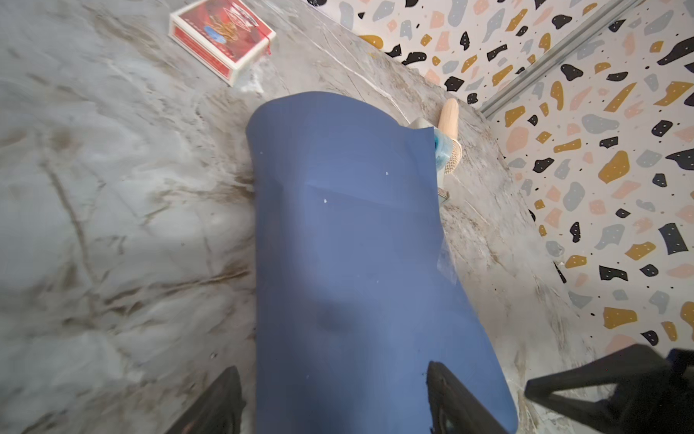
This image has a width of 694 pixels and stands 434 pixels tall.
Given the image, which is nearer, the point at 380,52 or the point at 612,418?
the point at 612,418

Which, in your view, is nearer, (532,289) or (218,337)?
(218,337)

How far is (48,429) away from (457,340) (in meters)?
0.205

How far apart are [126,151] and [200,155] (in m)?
0.044

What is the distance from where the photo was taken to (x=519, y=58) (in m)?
0.663

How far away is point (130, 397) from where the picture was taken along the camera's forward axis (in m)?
0.120

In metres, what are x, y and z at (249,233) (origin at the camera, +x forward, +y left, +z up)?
(0.194, 0.075, -0.012)

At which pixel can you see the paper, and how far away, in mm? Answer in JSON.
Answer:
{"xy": [356, 238], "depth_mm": 148}

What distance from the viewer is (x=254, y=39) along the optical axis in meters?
0.261

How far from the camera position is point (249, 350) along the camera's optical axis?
0.160 m

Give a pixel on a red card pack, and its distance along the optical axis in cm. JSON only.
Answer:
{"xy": [221, 34], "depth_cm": 23.7}

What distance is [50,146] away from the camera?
0.145 metres

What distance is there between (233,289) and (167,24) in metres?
0.226

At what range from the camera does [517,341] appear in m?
0.360

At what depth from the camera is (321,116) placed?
0.571ft

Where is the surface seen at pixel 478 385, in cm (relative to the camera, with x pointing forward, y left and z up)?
(14.5, -7.5, -9.0)

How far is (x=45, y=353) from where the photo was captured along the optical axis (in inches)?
4.32

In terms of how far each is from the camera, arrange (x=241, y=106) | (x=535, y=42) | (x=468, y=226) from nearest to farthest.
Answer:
(x=241, y=106) < (x=468, y=226) < (x=535, y=42)

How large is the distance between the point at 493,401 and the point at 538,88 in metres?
0.790
